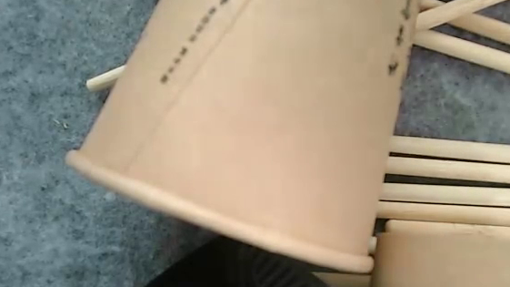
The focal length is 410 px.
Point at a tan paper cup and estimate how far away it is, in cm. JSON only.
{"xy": [245, 122], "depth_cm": 7.4}
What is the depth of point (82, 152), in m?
0.09
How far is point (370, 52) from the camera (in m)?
0.08
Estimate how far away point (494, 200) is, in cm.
12.7
